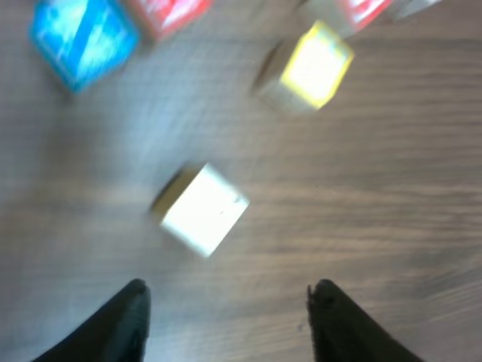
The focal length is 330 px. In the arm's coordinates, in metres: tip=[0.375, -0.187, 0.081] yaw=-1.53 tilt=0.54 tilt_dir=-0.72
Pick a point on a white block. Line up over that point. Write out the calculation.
White block: pixel (200, 206)
Going straight down, the gripper lands at: (161, 230)
Offset right in the picture ≈ 0.013 m
Offset up in the picture ≈ 0.016 m
Picture right, in the arm's axes = (cos(yaw), sin(yaw)) = (cos(-1.53), sin(-1.53)) = (0.041, -0.999)
Picture up, in the arm's axes = (-sin(yaw), cos(yaw)) = (0.999, 0.041)
Move = offset right × picture right + offset up × picture up = 0.013 × (0.041, -0.999) + 0.016 × (0.999, 0.041) = (0.017, -0.012) m
Goal = tip + move = (0.375, -0.187) + (0.017, -0.012) = (0.392, -0.199) m
Length of the move = √(0.017² + (-0.012)²) = 0.021 m
Already lined up (within 0.02 m)? 0.021 ≥ 0.02, so no
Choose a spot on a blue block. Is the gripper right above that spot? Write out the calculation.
Blue block: pixel (83, 34)
Going straight down, the gripper lands at: (161, 230)
Offset right in the picture ≈ -0.037 m
Offset up in the picture ≈ 0.089 m
Picture right, in the arm's axes = (cos(yaw), sin(yaw)) = (cos(-1.53), sin(-1.53)) = (0.041, -0.999)
Picture up, in the arm's axes = (-sin(yaw), cos(yaw)) = (0.999, 0.041)
Move = offset right × picture right + offset up × picture up = -0.037 × (0.041, -0.999) + 0.089 × (0.999, 0.041) = (0.087, 0.041) m
Goal = tip + move = (0.375, -0.187) + (0.087, 0.041) = (0.462, -0.146) m
Length of the move = √(0.087² + 0.041²) = 0.096 m
Lined up (within 0.02 m)? 0.096 ≥ 0.02, so no
